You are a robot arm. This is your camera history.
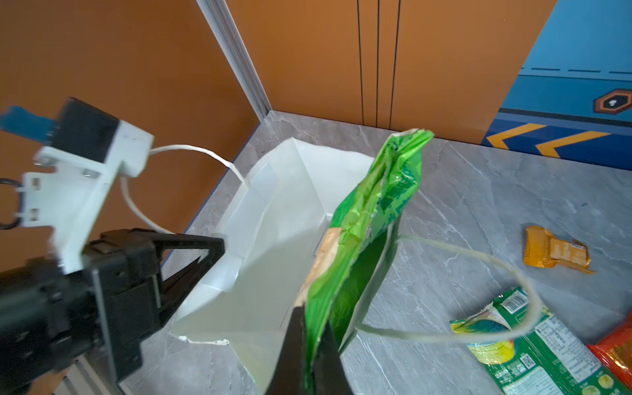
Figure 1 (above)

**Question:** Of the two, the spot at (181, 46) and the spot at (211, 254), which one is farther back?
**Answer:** The spot at (181, 46)

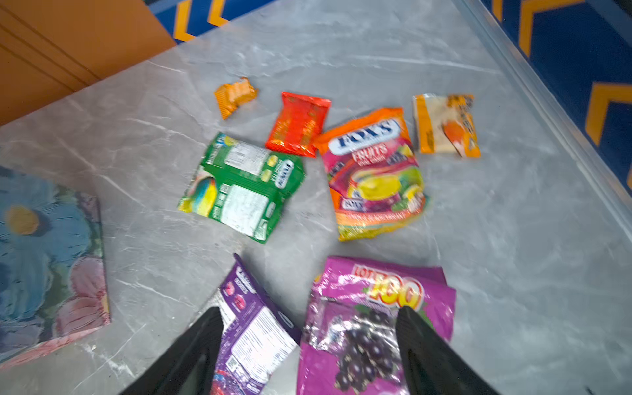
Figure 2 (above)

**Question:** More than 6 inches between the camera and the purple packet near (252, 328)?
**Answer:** Yep

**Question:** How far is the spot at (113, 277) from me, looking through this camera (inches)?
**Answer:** 14.2 inches

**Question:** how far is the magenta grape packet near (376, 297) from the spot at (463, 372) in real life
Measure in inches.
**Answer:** 7.2 inches

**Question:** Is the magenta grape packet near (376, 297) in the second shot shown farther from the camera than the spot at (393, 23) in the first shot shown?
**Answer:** Nope

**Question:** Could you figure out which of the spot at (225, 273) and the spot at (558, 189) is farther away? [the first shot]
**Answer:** The spot at (558, 189)

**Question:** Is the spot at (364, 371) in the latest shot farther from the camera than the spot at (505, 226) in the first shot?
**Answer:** Nope

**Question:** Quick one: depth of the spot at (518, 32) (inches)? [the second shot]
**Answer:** 14.7 inches

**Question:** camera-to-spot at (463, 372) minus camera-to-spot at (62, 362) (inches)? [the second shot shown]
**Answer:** -11.0 inches

